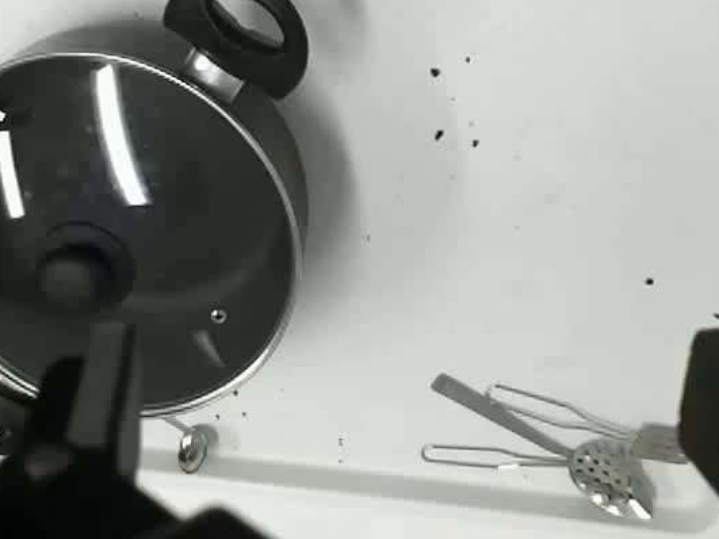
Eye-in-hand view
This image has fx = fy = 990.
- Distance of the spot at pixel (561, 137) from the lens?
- about 649 millimetres
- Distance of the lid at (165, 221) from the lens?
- about 701 millimetres
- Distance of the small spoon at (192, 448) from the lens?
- about 789 millimetres
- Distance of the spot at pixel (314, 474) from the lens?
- about 797 millimetres
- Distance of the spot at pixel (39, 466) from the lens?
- about 110 millimetres
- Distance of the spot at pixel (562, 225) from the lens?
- about 676 millimetres
